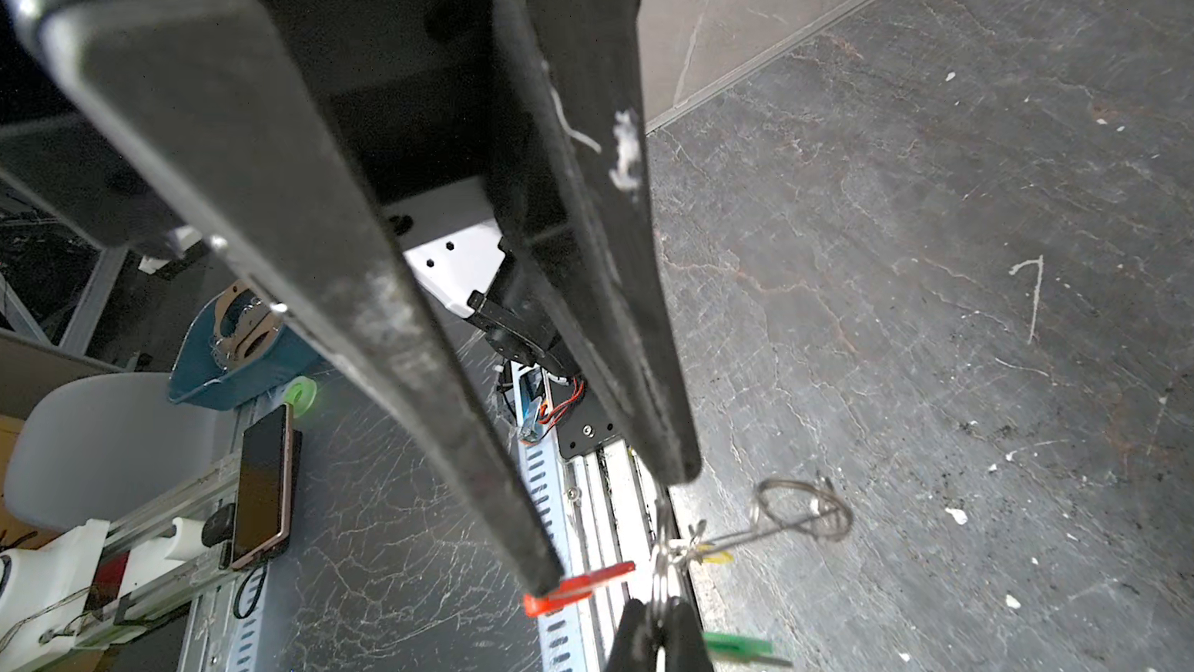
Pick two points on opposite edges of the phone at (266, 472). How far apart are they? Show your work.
Real span: about 16.7 cm
Opposite edges: (257, 562), (273, 410)
Span in the image = sqrt((273 - 257)^2 + (562 - 410)^2) = 153 px
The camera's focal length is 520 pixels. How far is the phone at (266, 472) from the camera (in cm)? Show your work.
Depth = focal length * real span / span in the image = 520 * 16.7 / 153 = 56.8 cm
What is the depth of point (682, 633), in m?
0.082
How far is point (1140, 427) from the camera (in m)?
0.325
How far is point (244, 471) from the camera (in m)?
0.616
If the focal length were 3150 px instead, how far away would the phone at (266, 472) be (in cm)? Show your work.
Depth = focal length * real span / span in the image = 3150 * 16.7 / 153 = 343.8 cm
